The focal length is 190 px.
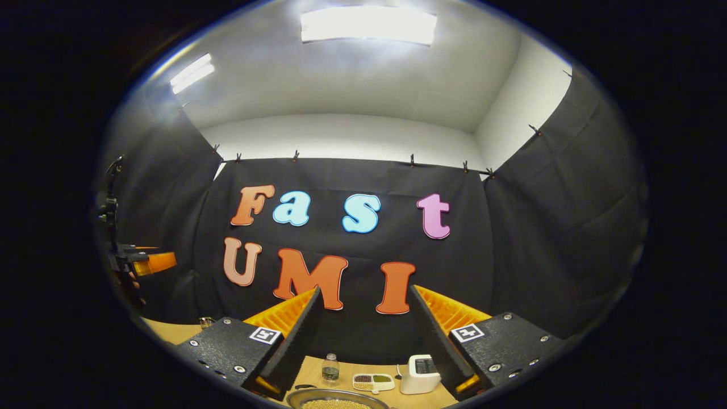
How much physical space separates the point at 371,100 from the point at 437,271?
202.2 cm

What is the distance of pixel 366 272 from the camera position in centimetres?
81.0

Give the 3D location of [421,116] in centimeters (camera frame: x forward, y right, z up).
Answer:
(191.0, 69.9, 129.0)

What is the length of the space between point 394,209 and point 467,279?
564mm

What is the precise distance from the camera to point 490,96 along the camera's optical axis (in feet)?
3.975

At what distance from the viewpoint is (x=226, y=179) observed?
0.864 meters

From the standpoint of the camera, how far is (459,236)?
84.7 cm

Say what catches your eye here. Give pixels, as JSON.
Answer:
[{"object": "white boxy appliance", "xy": [419, 374]}, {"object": "small clear jar", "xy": [329, 369]}, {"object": "shallow white tray", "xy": [373, 382]}, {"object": "pot", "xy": [335, 400]}]

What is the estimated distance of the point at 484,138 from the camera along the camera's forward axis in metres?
1.609

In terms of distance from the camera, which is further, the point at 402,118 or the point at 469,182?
the point at 402,118

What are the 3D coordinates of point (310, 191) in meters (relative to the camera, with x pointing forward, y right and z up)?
(0.909, -0.279, 0.099)

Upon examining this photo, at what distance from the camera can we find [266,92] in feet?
4.795

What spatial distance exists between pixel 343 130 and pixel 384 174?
118.1 centimetres

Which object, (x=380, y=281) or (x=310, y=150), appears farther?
(x=310, y=150)

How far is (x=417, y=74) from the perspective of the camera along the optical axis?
124.1cm

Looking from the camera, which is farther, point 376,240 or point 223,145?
point 223,145

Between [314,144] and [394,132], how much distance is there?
0.916 metres

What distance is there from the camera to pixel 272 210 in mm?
842
